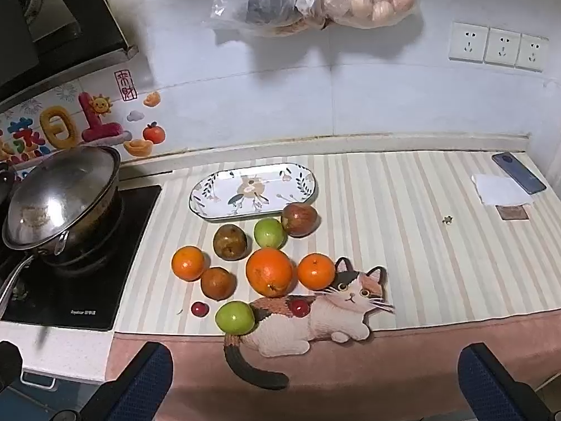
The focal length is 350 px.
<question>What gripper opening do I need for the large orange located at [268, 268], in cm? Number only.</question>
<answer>7.8</answer>
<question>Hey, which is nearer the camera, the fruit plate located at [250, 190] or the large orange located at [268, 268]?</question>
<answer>large orange</answer>
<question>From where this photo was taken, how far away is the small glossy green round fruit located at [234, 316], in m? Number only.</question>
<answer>0.522</answer>
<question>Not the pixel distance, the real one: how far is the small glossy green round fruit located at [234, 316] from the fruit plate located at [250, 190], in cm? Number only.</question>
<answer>33.4</answer>
